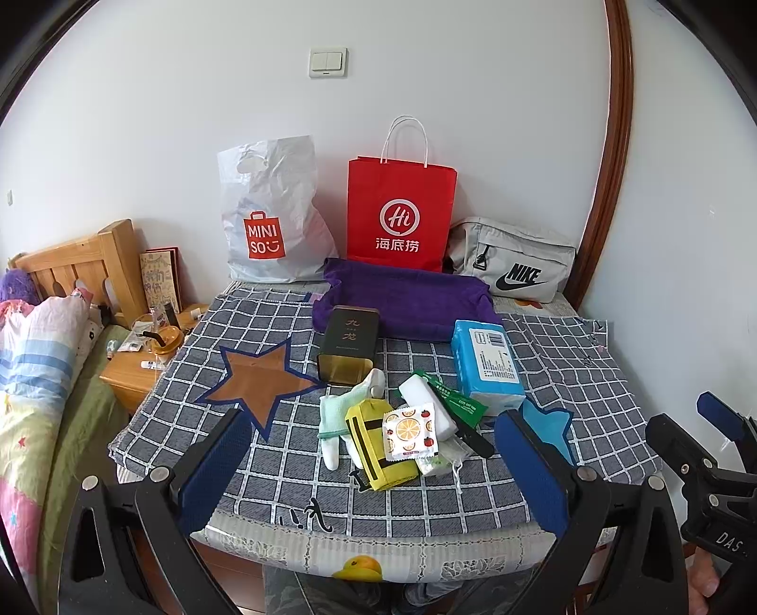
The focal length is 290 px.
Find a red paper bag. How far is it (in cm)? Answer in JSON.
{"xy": [398, 201], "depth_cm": 57.5}
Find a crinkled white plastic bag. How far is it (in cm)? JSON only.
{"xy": [279, 238], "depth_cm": 53.9}
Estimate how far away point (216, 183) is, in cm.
63.9
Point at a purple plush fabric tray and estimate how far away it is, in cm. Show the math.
Pixel: (419, 306)
Opposite edges: (324, 294), (494, 310)
Size in the image = sqrt((494 - 324)^2 + (310 - 294)^2) = 171 px
True size ≈ 34.8 cm
Depth = focal length * true size / size in the image = 290 * 34.8 / 171 = 59.0 cm
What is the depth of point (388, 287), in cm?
64.7
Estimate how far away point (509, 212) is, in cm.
69.7
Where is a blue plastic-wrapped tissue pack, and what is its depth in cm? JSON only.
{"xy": [487, 374], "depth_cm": 38.9}
